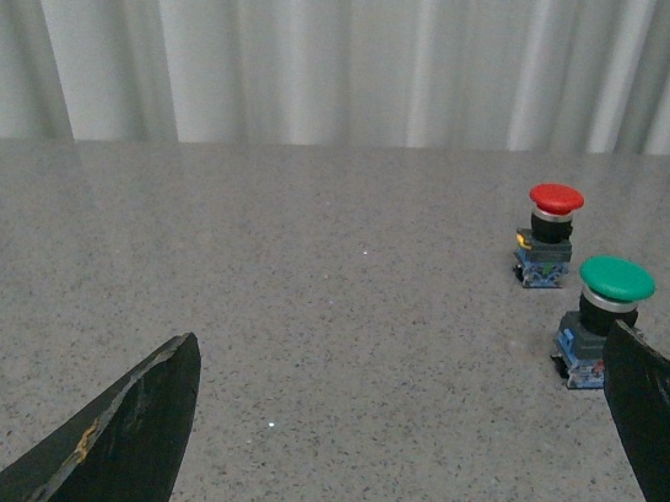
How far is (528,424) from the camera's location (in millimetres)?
269

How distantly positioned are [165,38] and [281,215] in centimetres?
30.9

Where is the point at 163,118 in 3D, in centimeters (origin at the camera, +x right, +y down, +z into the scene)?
(-24.5, -19.0, 70.3)

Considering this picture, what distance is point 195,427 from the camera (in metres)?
0.270

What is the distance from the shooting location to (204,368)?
30.9 cm

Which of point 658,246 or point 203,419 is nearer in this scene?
point 203,419

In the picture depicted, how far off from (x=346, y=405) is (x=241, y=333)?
0.314 ft

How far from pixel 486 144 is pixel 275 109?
11.79 inches

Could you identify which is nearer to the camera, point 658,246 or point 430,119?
point 658,246

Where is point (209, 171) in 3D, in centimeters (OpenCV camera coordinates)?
(-15.5, -9.9, 60.6)

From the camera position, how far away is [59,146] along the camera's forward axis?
2.242ft

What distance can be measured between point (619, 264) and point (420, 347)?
0.130 meters

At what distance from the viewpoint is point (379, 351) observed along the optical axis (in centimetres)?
32.1

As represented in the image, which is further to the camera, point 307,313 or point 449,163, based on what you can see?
point 449,163

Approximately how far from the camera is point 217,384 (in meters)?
0.297

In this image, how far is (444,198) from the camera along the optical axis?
0.532 meters

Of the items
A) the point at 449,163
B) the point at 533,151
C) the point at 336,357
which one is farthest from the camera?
the point at 533,151

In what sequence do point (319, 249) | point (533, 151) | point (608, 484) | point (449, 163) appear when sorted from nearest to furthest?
point (608, 484)
point (319, 249)
point (449, 163)
point (533, 151)

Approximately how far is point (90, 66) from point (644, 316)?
27.35 inches

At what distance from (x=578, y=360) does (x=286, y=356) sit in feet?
0.580

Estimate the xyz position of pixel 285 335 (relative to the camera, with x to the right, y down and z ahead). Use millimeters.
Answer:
(-34, 57, 335)

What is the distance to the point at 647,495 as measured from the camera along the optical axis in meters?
0.086

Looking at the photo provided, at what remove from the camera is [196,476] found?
0.244 meters
